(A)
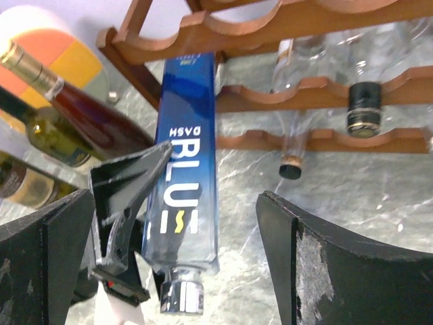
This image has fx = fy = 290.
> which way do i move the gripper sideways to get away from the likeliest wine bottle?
right
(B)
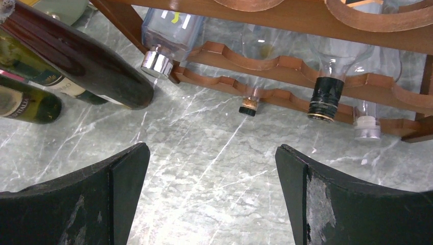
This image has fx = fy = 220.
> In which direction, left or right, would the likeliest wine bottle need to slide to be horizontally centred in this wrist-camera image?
right
